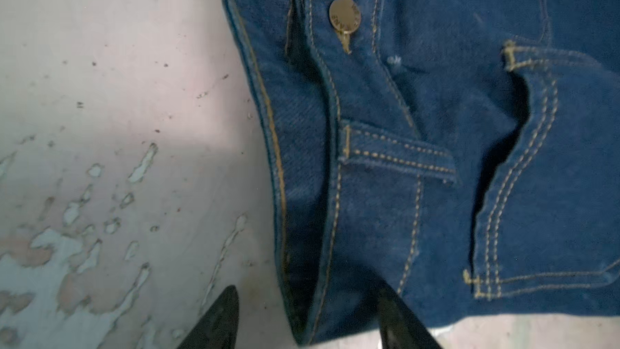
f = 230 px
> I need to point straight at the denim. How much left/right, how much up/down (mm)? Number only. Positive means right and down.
+72, -44
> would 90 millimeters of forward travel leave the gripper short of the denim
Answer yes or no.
No.
